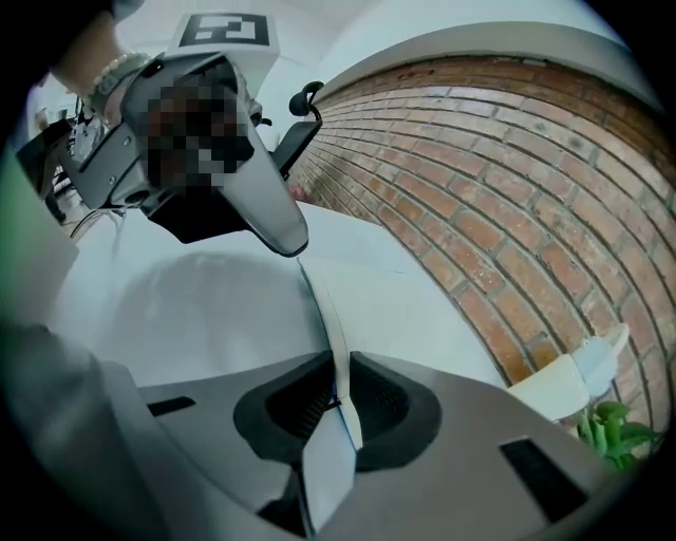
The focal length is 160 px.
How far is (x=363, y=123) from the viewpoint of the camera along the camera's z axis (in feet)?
2.153

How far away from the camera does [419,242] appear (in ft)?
1.310

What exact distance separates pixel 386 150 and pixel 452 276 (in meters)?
0.529

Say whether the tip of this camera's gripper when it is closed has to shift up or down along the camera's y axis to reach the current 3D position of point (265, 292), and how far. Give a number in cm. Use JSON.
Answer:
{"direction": "up", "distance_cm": 2.9}

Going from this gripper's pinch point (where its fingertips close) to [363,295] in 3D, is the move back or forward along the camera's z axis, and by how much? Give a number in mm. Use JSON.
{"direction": "forward", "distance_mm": 88}

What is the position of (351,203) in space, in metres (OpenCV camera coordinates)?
(0.055, -0.305, 0.695)

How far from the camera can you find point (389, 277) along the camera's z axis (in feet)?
0.866

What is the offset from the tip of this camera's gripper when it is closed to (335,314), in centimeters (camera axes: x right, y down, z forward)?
(0.3, -0.8, 4.9)

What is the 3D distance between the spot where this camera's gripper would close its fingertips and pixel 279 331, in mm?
55

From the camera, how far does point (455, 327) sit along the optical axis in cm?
23.2

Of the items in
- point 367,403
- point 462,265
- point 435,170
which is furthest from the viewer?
point 435,170

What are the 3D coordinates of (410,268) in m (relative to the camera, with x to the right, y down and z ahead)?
(0.166, -0.002, 0.352)

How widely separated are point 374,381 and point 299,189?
137.2cm

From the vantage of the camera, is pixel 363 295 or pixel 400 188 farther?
pixel 400 188

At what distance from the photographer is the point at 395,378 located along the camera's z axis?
6.6cm

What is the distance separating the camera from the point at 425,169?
0.385m

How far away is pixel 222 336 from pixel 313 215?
28.3 cm

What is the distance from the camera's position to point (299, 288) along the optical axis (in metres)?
0.177

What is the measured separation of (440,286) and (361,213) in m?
0.421

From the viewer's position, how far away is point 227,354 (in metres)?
0.100

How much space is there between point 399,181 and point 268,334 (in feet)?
1.808

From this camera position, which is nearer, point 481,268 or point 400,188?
point 481,268

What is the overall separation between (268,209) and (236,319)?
0.331 ft

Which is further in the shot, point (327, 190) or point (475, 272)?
point (327, 190)

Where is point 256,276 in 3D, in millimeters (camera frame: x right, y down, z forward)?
(-92, 7, 163)

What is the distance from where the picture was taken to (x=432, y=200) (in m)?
0.368

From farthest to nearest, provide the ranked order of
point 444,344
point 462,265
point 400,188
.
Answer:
point 400,188 → point 462,265 → point 444,344
